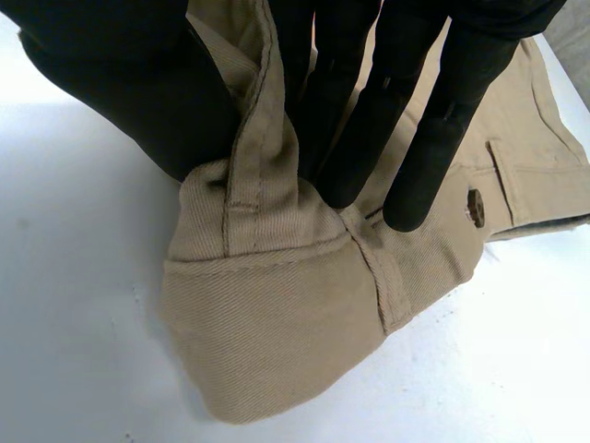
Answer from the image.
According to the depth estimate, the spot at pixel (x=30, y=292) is 9.8 cm from the camera.
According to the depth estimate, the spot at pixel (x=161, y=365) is 10.7 cm from the camera.
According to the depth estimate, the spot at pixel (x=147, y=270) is 11.4 cm from the camera.
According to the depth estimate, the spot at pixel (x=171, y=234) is 12.2 cm from the camera.
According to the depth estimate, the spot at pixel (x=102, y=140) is 12.2 cm from the camera.
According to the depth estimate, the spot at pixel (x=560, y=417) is 19.6 cm from the camera.
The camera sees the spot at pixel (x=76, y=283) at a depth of 10.4 cm.
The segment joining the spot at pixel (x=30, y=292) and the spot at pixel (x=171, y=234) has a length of 4.2 cm.
